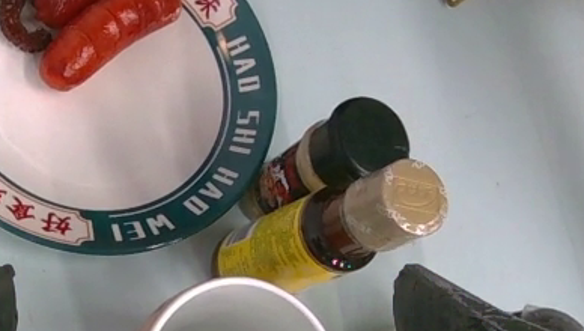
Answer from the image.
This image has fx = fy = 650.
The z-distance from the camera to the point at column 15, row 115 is 12.6 inches.
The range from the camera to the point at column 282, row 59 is 16.3 inches.
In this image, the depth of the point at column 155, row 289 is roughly 13.0 inches.
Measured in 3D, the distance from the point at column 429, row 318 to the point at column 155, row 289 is 9.0 inches.
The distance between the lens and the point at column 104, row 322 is 12.3 inches.
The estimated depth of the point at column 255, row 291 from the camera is 9.8 inches.
